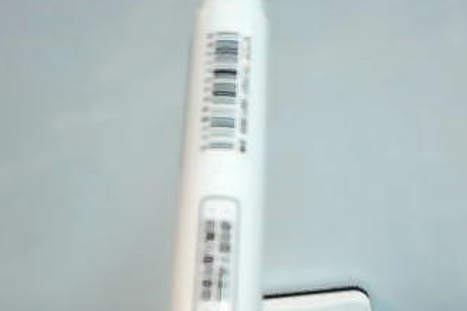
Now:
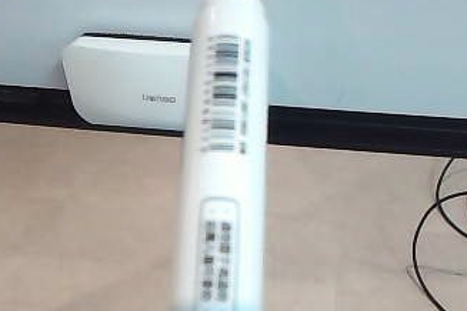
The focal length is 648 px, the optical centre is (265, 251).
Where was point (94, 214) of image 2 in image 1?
out of view
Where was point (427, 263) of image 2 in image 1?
out of view
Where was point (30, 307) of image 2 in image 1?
out of view
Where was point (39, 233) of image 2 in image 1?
out of view
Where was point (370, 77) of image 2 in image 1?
[465, 293]
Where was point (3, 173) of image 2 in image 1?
out of view
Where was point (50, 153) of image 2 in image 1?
out of view
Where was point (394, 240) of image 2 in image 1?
out of view
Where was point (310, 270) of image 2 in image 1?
out of view
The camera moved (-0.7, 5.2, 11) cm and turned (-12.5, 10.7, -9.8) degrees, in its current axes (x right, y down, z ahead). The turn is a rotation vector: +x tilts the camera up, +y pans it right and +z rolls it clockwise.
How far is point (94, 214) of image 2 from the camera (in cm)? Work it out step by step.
Same point in image 1: out of view, so can't triangulate
Estimated depth ≈ 140.6 cm
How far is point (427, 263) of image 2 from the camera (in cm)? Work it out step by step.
Same point in image 1: out of view, so can't triangulate
Estimated depth ≈ 128.4 cm
